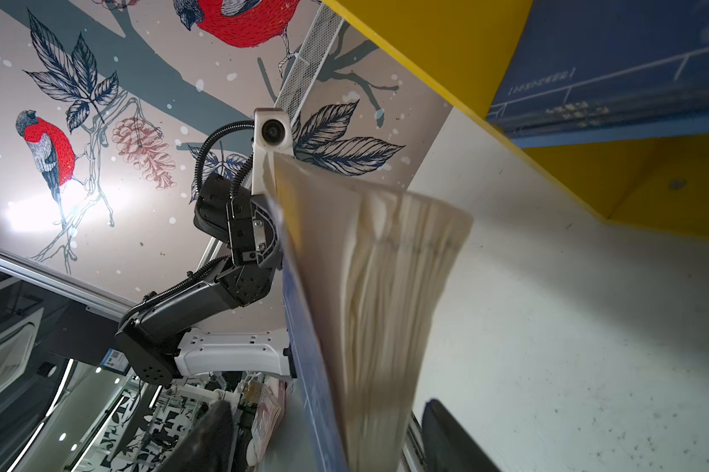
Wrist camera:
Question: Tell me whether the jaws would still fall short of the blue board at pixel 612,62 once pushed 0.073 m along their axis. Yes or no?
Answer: yes

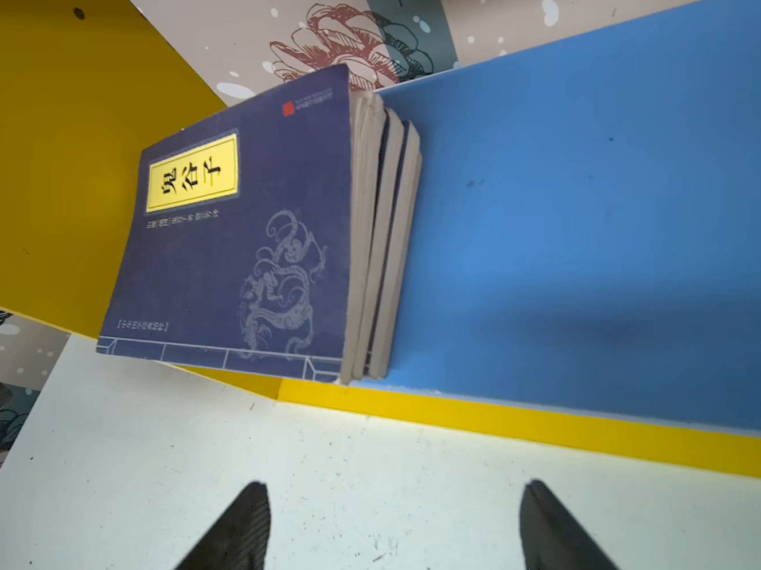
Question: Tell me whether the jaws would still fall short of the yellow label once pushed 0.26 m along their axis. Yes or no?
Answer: no

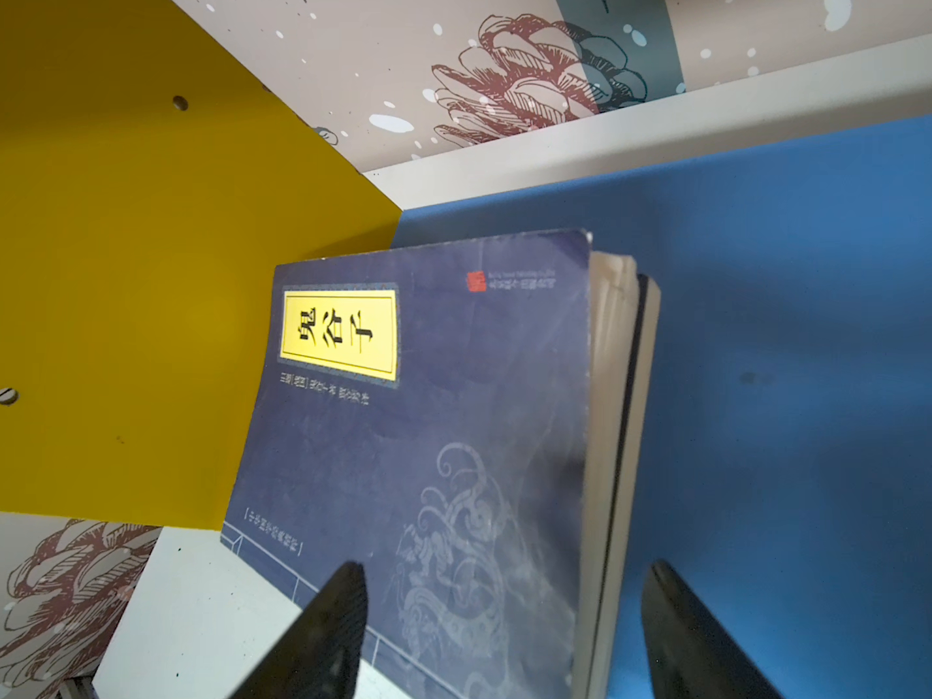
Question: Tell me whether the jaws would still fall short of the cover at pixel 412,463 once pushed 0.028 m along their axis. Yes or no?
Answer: yes

